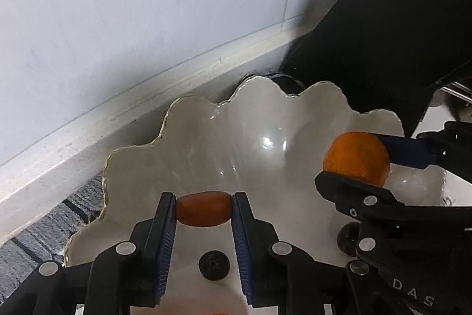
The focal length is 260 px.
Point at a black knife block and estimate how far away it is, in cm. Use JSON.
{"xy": [396, 32], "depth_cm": 14.7}
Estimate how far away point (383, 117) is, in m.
0.18
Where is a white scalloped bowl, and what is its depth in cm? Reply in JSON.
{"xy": [249, 117], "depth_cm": 19.7}
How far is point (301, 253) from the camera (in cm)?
7.1
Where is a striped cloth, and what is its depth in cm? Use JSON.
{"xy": [8, 252], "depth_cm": 16.4}
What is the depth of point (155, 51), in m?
0.19
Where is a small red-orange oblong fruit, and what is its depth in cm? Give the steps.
Pixel: (204, 209)
Opposite edges: (204, 192), (204, 227)
Apparent span = 227 - 192 = 35 px
Physical span ≈ 1.6 cm
Depth = focal length * physical span / apparent span = 260 * 1.6 / 35 = 11.9 cm
